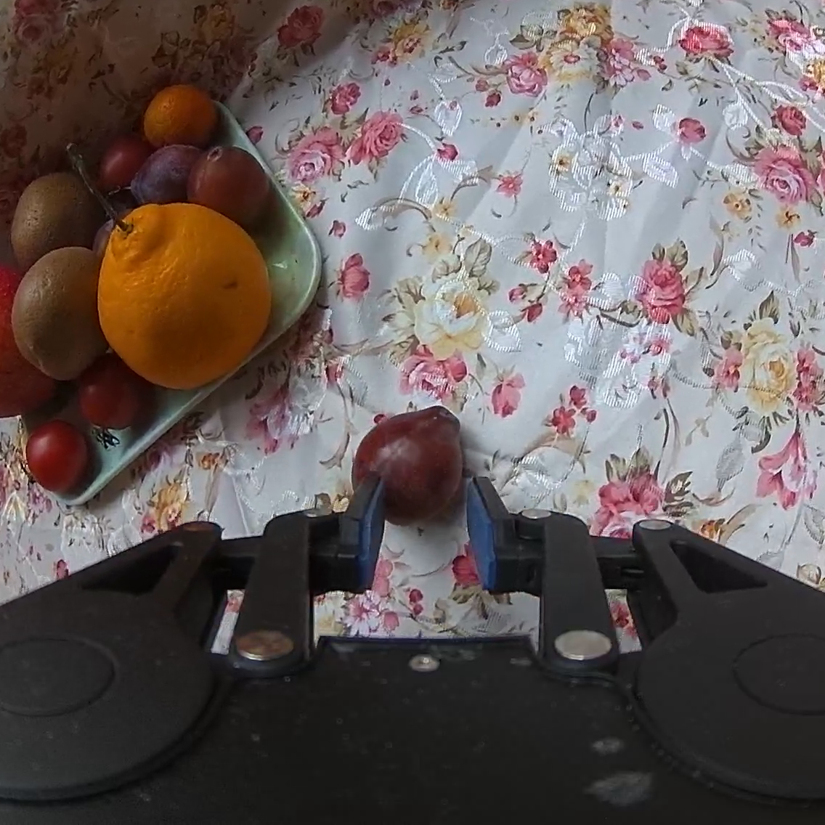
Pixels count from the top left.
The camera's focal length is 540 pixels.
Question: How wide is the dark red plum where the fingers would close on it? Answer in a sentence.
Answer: That'd be about 3.1 cm.

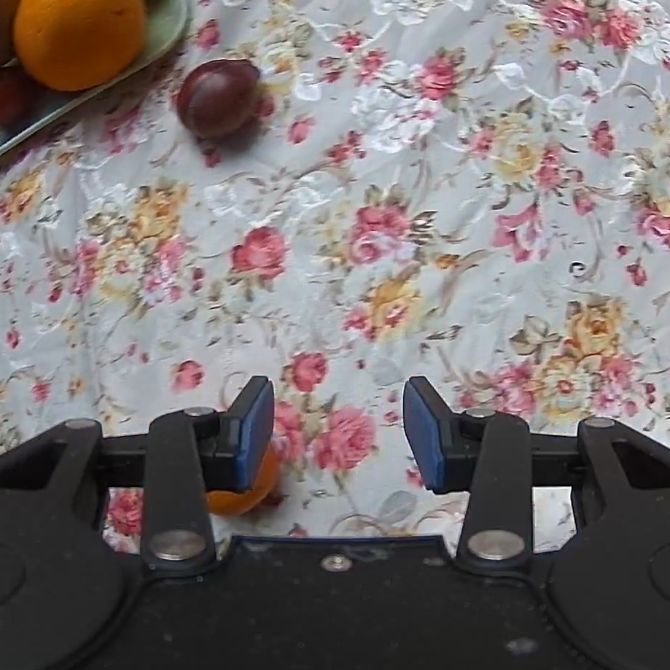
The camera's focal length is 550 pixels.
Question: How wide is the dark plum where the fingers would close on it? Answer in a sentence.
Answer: That'd be about 3.8 cm.

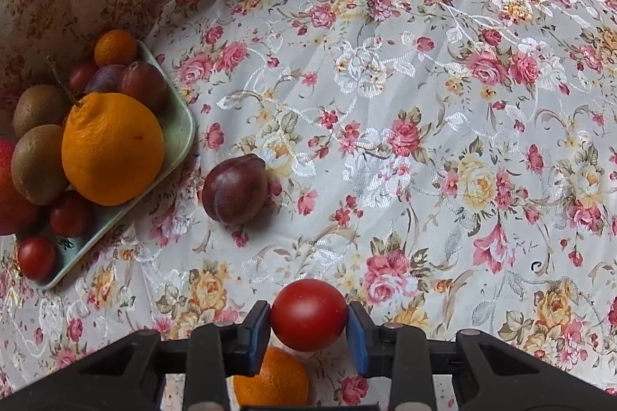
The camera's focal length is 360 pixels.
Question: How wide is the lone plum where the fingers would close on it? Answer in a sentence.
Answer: That'd be about 3.7 cm.

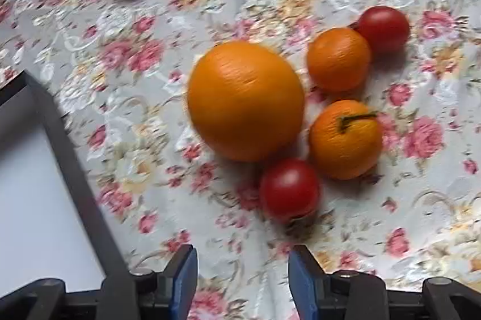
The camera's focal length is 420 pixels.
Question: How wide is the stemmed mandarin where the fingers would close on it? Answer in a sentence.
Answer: That'd be about 4.1 cm.

